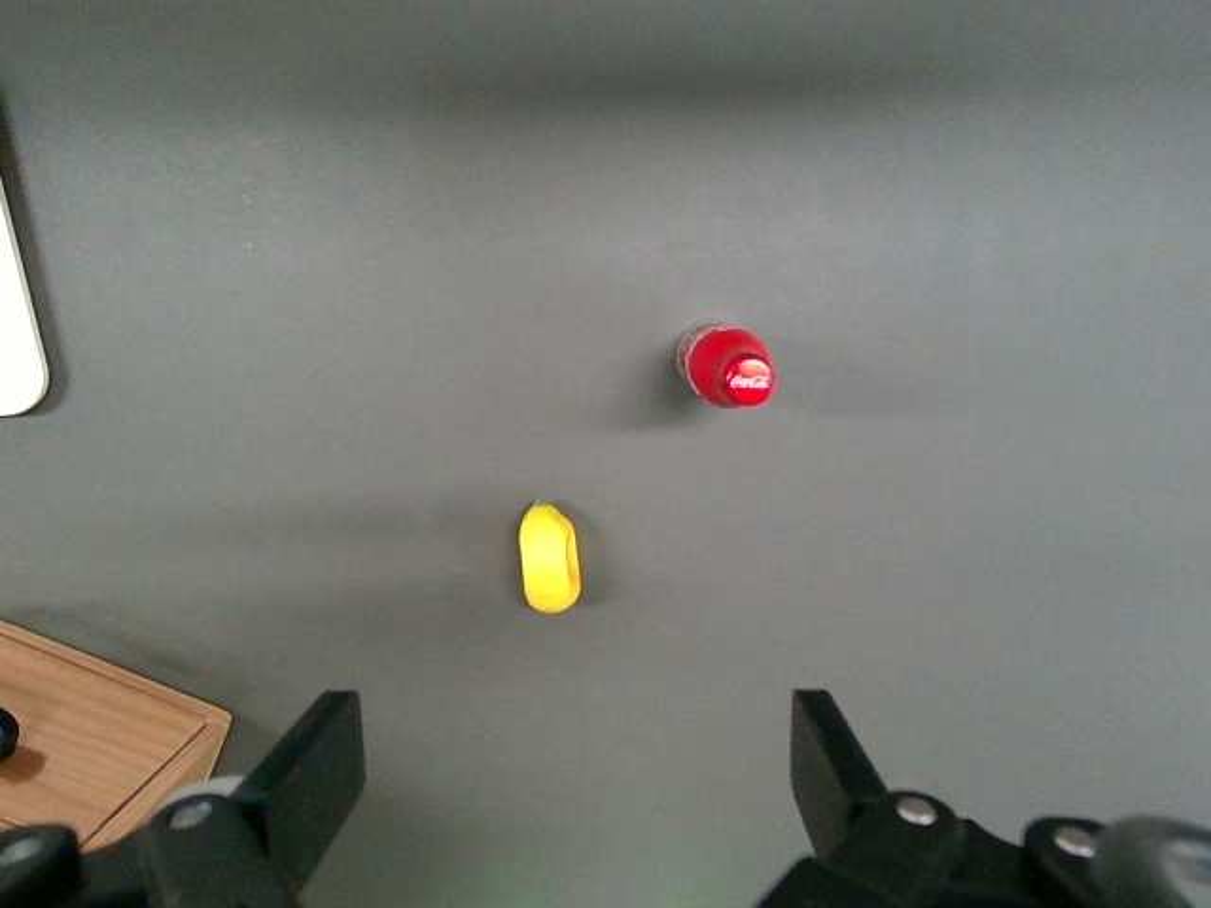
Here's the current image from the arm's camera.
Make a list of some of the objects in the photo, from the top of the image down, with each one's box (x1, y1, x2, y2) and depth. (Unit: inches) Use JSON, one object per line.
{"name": "red coca-cola bottle", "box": [677, 323, 776, 409], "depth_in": 17.6}
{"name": "yellow object", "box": [518, 501, 581, 613], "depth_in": 21.8}

